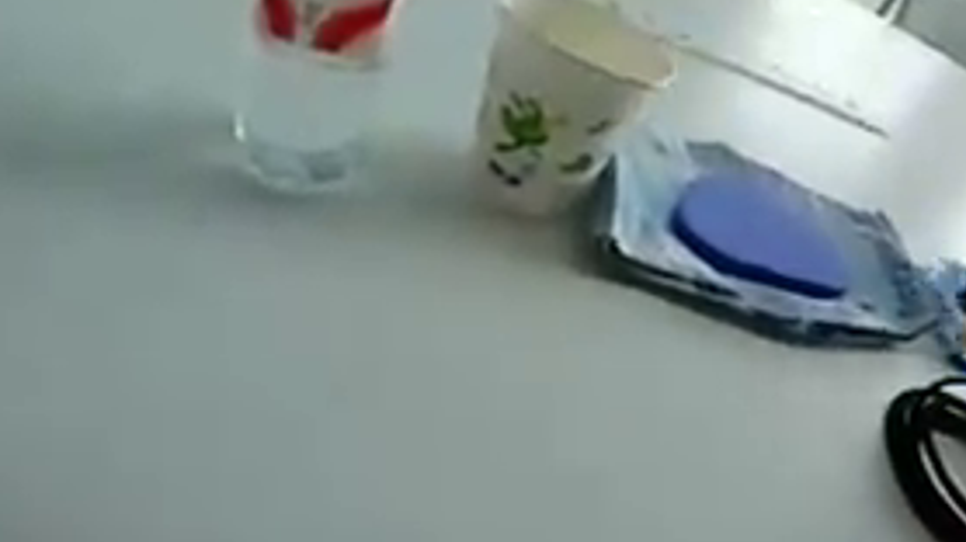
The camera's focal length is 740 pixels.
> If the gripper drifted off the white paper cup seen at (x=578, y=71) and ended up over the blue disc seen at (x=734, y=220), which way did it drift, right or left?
Right.
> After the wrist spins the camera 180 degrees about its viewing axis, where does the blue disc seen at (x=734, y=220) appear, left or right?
Left.
